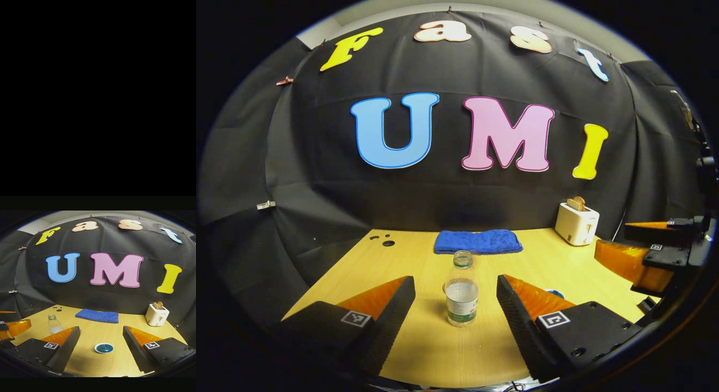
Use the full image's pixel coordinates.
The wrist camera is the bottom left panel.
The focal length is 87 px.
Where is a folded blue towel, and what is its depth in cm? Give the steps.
Position in the image: (97, 316)
Edges: (76, 313), (118, 318)
Apparent span = sqrt((118 - 76)^2 + (318 - 313)^2) = 42 px
True span: about 36.1 cm
Distance = focal length * true span / apparent span = 87 * 36.1 / 42 = 74.8 cm
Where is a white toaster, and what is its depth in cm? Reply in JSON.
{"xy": [157, 314], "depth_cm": 52.1}
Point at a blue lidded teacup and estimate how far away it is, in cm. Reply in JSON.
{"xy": [104, 348], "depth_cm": 35.0}
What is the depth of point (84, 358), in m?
0.289
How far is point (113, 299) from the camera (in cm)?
71.7
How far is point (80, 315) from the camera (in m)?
0.697
